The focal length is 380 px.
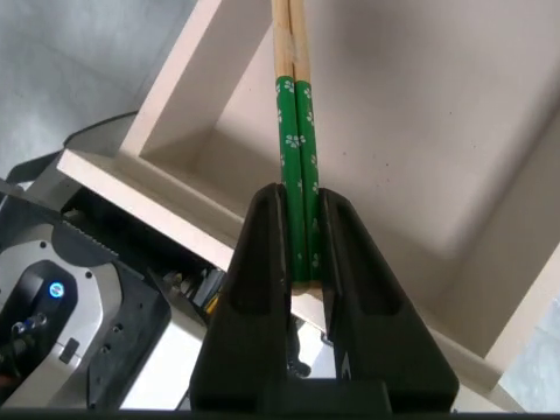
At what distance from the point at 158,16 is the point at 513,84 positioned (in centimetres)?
74.4

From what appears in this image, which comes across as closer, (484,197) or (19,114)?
(484,197)

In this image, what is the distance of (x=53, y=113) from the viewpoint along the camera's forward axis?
34.98 inches

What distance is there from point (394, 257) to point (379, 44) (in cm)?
24.5

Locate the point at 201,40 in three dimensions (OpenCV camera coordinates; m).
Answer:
(-0.066, -0.141, 0.315)

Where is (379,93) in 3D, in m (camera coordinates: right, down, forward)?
(0.114, -0.134, 0.439)

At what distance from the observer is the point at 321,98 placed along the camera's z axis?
0.44 meters

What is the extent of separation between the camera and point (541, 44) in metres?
0.42

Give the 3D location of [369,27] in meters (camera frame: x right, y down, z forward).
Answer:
(0.103, -0.211, 0.440)

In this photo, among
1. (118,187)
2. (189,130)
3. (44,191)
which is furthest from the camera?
(44,191)

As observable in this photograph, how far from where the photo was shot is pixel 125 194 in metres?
0.29

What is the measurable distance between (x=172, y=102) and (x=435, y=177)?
0.29 m

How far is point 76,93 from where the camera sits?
2.881ft

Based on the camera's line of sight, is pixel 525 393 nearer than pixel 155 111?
No

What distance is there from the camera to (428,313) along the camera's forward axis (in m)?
0.42

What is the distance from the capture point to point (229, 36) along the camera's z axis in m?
0.36

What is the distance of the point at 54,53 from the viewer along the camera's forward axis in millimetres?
878

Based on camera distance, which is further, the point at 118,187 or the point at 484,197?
the point at 484,197

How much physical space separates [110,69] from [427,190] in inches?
30.17

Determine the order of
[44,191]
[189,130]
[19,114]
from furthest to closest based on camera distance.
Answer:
[19,114] → [44,191] → [189,130]

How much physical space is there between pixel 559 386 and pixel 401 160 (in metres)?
0.70

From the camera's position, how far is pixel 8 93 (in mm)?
898

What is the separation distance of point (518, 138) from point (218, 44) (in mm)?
336
